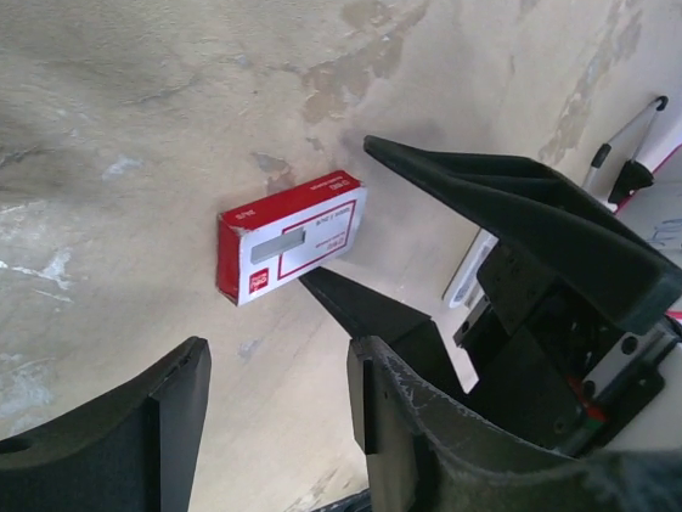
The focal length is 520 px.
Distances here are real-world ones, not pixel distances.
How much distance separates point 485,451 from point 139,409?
0.056 m

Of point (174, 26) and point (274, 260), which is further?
point (274, 260)

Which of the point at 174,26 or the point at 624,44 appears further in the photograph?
the point at 624,44

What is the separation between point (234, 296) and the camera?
8.29 inches

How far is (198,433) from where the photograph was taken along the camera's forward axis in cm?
12.5

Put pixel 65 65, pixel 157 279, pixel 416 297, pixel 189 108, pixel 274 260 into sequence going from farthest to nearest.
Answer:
1. pixel 416 297
2. pixel 274 260
3. pixel 157 279
4. pixel 189 108
5. pixel 65 65

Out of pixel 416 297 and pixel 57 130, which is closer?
pixel 57 130

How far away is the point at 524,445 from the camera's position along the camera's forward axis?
0.244ft

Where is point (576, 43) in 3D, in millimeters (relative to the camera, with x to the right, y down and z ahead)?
(160, -144, 362)

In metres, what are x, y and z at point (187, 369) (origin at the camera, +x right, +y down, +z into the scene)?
(-0.034, 0.025, 0.112)

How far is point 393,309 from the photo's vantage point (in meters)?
0.243

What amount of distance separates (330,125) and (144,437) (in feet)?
0.524

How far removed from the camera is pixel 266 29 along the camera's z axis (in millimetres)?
167

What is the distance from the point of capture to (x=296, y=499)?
0.456m

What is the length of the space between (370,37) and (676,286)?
13.7 cm

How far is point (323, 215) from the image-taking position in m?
0.222

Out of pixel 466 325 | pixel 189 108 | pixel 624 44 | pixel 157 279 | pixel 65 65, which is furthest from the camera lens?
pixel 624 44

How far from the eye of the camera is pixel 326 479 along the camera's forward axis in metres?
0.490

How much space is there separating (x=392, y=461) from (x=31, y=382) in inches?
5.52

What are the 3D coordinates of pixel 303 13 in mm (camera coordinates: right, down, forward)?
(-13, -81, 175)

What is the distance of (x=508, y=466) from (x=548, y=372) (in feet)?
0.455

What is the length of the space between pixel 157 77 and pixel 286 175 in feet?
0.244

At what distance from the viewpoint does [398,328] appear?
231 millimetres
